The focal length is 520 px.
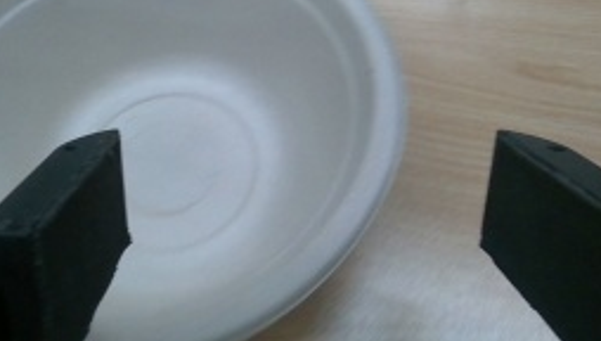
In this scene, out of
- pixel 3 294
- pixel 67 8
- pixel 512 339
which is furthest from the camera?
pixel 67 8

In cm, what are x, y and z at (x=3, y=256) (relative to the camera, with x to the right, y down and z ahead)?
(-3.8, 1.1, 6.4)

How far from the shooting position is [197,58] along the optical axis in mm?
181

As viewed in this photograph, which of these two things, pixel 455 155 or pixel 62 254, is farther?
pixel 455 155

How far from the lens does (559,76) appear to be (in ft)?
0.609

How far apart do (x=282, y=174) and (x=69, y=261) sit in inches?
3.84

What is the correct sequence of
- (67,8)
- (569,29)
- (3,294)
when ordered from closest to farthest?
(3,294) → (67,8) → (569,29)

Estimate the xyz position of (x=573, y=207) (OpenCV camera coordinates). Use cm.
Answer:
(3.8, 0.5, 7.6)

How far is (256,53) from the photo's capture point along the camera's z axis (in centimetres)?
17.5

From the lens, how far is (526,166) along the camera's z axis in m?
0.086

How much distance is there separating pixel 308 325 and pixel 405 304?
1.09 inches

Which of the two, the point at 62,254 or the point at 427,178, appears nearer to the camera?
the point at 62,254

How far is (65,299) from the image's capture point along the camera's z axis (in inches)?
2.81

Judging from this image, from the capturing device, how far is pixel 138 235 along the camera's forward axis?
156mm

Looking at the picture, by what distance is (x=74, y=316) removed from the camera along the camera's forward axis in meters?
0.074

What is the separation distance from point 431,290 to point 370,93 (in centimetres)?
5.8

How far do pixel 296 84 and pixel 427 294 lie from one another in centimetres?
7.5

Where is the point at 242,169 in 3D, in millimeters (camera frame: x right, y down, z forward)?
(-19, -1, 167)

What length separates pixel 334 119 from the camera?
15.4cm

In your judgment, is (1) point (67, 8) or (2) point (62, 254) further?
(1) point (67, 8)

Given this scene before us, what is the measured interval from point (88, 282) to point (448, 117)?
0.438ft

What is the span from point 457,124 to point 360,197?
7.2 cm

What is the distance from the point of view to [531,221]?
0.280ft
